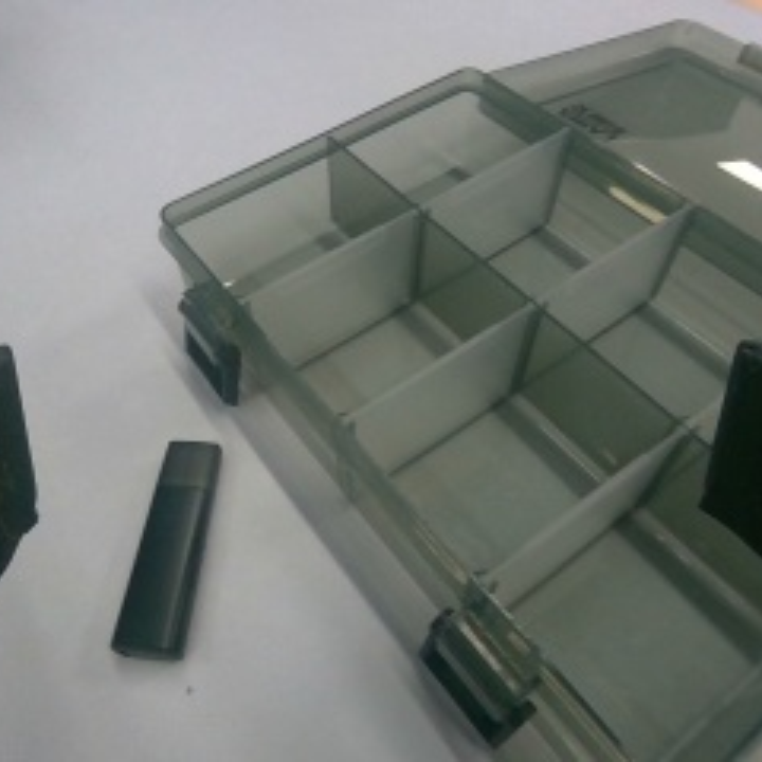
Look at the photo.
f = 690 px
Let's figure out how wide the small matt black plastic bar located at (x=163, y=579) is.
Around 1.7 centimeters.
What is the maximum extent of the small matt black plastic bar located at (x=163, y=579)?
Around 5.9 centimeters.
How far back from the lens is the small matt black plastic bar located at (x=163, y=579)?
Around 17.8 centimeters.
